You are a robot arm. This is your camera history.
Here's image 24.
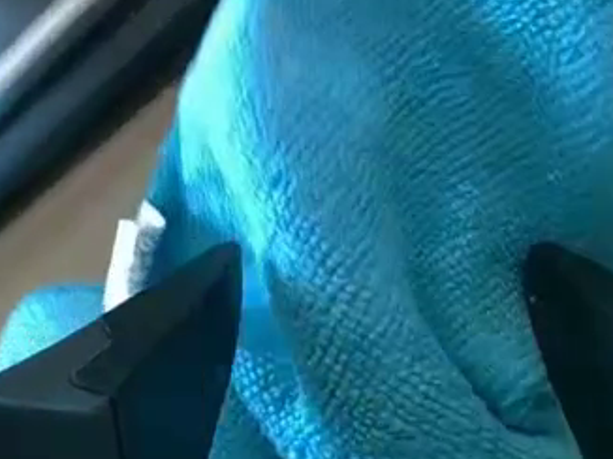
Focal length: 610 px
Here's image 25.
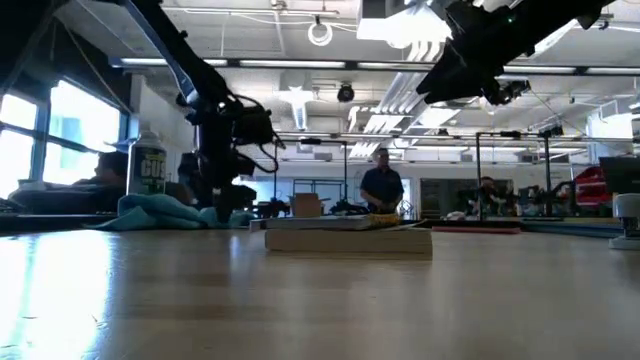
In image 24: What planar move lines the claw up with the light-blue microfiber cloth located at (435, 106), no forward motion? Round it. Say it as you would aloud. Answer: one centimetre to the right, three centimetres up
